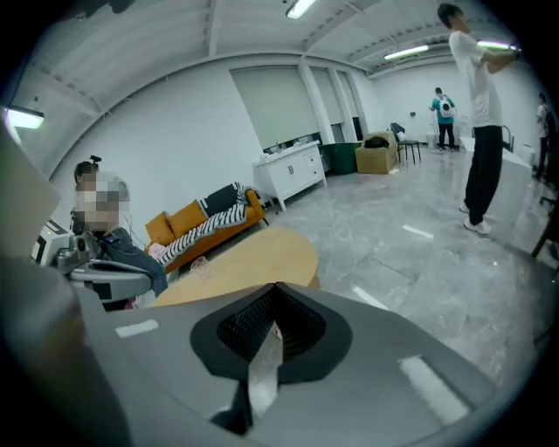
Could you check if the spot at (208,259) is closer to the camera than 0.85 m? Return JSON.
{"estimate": false}
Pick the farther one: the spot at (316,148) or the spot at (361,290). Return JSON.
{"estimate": "spot at (316,148)"}
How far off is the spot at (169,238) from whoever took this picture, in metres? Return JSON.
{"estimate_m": 1.54}
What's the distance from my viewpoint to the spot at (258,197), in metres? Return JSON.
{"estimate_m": 1.61}
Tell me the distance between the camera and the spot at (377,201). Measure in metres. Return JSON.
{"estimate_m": 1.35}
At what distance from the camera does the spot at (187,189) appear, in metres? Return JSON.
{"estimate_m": 1.76}
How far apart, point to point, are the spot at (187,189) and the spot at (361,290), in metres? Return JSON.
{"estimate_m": 2.33}
